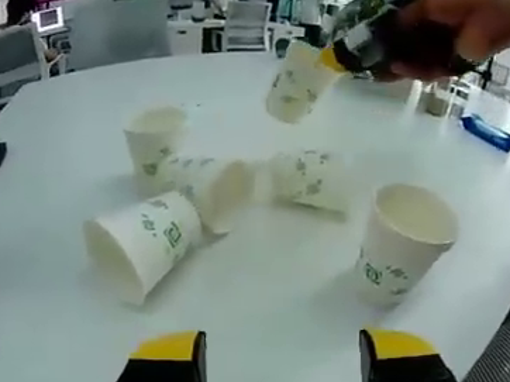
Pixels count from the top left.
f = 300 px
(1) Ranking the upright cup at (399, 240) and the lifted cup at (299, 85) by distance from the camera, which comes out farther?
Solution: Given the upright cup at (399, 240) and the lifted cup at (299, 85), the farther one from the lens is the lifted cup.
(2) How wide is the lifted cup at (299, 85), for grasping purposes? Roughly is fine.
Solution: The lifted cup at (299, 85) is approximately 6 cm in width.
